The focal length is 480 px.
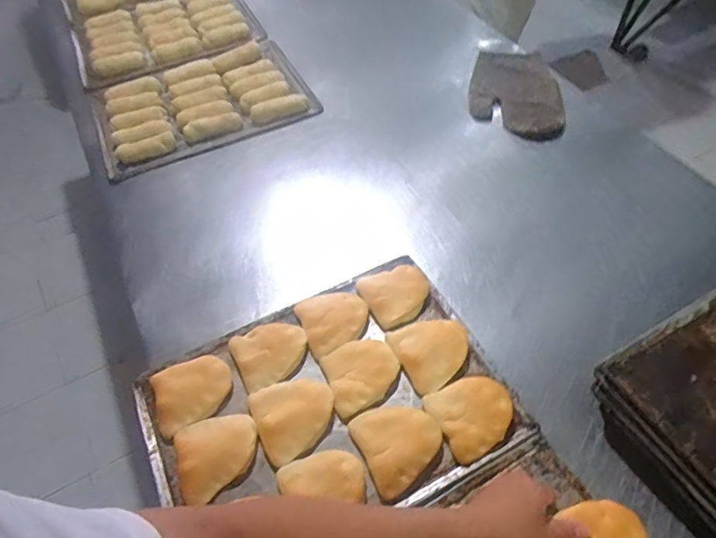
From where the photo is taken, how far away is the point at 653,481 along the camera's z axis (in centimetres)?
54.6

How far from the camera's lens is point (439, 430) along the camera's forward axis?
1.920ft

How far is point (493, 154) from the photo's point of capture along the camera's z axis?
92.5 centimetres

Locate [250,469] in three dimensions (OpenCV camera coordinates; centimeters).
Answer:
(-13.3, 24.8, 58.7)

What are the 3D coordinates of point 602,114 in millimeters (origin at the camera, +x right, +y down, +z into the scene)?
(490, -308, 968)

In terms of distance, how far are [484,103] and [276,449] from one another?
2.551 ft

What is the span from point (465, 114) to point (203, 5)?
783 millimetres

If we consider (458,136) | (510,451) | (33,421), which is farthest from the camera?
(33,421)

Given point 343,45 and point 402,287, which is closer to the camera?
point 402,287

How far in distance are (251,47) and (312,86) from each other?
228 millimetres

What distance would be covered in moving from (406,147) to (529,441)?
58.4 cm

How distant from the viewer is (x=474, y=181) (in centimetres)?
88.8

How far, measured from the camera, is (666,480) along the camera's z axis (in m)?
0.533

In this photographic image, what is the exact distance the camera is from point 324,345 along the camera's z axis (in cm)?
66.8

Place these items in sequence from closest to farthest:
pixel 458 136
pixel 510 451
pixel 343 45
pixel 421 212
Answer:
pixel 510 451
pixel 421 212
pixel 458 136
pixel 343 45

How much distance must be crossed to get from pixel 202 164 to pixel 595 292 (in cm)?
75.8

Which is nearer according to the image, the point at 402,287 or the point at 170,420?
the point at 170,420

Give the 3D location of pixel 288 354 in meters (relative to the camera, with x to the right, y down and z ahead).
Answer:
(-0.096, 0.119, 0.662)

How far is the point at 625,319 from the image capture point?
661 mm

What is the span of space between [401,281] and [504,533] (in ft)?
1.233

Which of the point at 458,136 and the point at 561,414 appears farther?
the point at 458,136

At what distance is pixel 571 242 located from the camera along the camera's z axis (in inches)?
29.97

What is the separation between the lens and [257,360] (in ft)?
2.153
